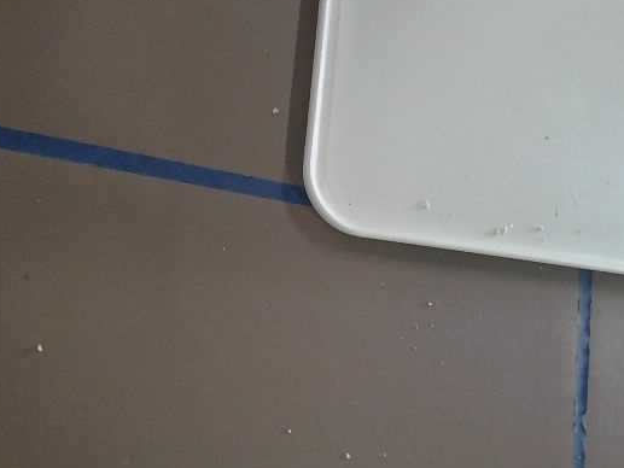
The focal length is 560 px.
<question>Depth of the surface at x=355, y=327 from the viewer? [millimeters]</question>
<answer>299 millimeters.</answer>
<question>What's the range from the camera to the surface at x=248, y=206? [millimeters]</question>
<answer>Looks like 285 millimeters.</answer>
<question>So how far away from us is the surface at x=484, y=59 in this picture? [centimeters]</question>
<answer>About 34.4 centimeters.</answer>
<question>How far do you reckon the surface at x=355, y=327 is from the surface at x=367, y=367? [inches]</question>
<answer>Roughly 0.9 inches.</answer>
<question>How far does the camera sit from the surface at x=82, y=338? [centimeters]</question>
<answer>It's 25.3 centimeters away.</answer>
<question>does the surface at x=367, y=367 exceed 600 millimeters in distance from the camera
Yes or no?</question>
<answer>no</answer>
